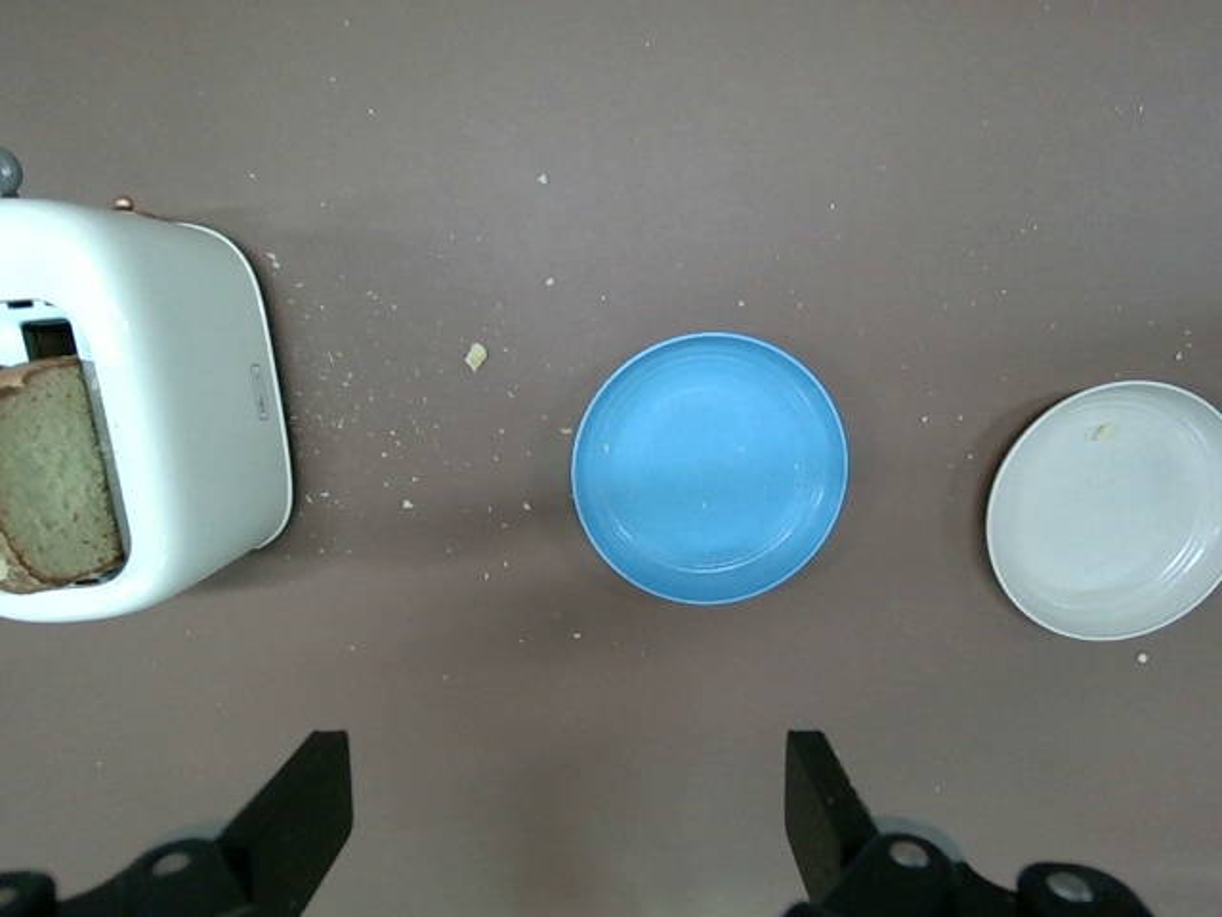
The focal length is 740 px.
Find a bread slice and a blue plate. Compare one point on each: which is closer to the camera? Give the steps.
Bread slice: at (62, 539), depth ~ 38.0 cm
Blue plate: at (711, 449), depth ~ 54.8 cm
Comparison: 38.0 < 54.8
Closer to the camera: bread slice
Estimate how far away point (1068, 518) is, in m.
0.544
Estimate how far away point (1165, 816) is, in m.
0.620
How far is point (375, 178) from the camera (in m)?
0.511
